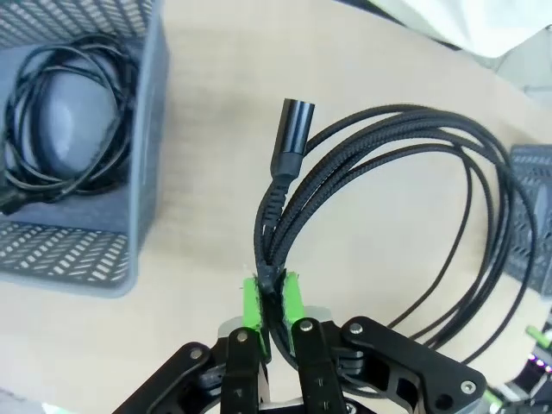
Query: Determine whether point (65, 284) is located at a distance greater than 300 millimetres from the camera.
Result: no
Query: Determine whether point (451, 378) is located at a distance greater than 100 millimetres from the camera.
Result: no
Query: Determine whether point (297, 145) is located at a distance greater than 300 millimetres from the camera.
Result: no
